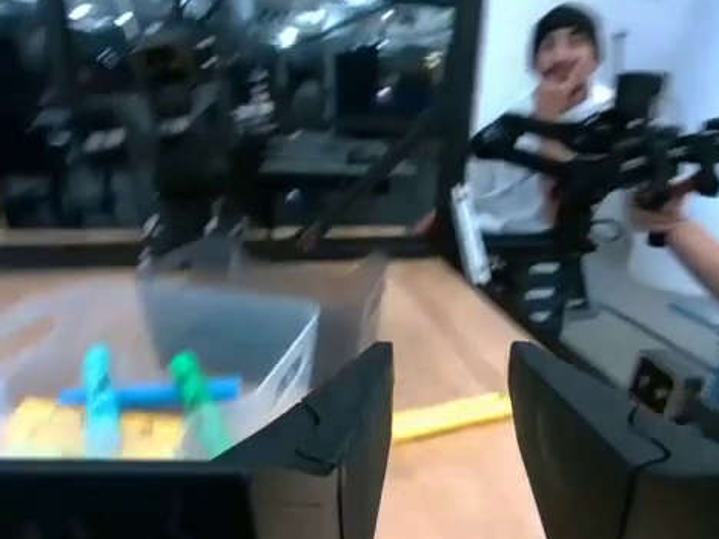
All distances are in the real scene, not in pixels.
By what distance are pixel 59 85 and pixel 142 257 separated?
0.715m

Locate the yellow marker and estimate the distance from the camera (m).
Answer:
(443, 413), 0.385 m

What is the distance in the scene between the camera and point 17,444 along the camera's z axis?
324 mm

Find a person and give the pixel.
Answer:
[575, 102]

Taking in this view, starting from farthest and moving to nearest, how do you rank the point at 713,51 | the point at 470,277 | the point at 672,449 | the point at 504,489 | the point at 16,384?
the point at 713,51, the point at 470,277, the point at 16,384, the point at 504,489, the point at 672,449

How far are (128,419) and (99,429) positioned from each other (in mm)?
39

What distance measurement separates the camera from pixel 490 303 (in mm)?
613

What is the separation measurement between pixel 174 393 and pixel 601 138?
27.62 inches

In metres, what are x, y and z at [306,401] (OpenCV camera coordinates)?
(-0.008, 0.020, 0.075)

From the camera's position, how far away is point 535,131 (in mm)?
870

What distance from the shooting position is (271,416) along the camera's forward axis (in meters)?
0.309

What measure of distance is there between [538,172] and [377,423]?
0.884 metres

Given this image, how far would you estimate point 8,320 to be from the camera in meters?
0.355

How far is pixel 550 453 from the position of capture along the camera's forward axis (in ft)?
0.279

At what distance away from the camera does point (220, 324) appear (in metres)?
0.408

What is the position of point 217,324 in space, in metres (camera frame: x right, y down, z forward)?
(-0.112, 0.044, 0.409)

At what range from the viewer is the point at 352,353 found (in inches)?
16.22

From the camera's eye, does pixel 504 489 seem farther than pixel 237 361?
No

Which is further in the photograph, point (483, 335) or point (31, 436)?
point (483, 335)
